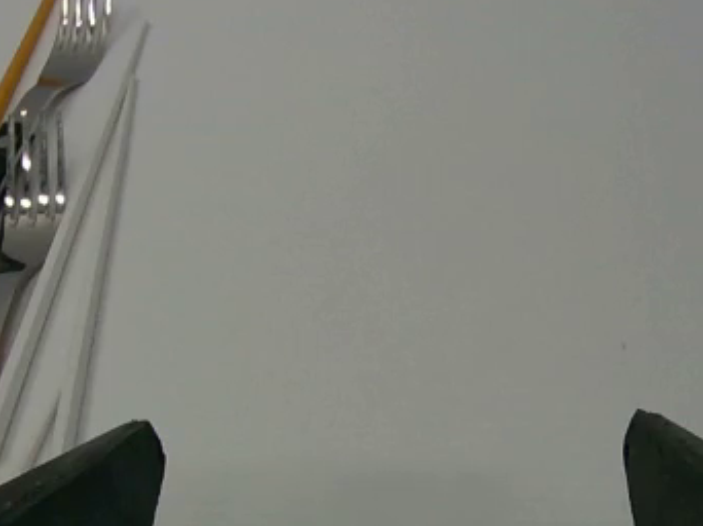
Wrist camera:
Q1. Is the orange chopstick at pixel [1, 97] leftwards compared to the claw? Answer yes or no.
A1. Yes

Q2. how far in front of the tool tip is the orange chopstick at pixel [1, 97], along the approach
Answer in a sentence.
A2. The gripper's remaining advance to be level with the orange chopstick at pixel [1, 97] is 22.8 centimetres.

